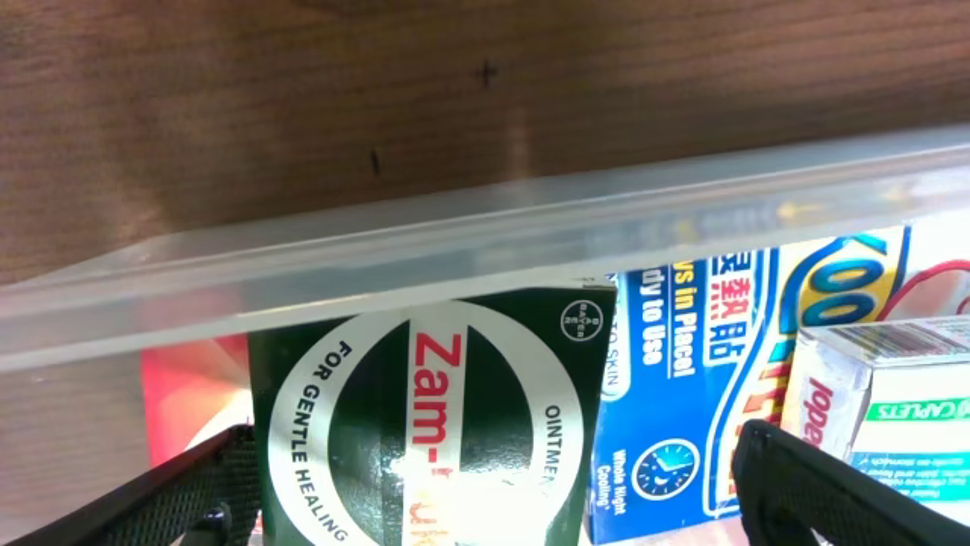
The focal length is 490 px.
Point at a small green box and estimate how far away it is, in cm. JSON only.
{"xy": [429, 401], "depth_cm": 8.5}
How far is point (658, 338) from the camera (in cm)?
12.2
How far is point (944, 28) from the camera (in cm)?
14.5
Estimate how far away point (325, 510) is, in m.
0.088
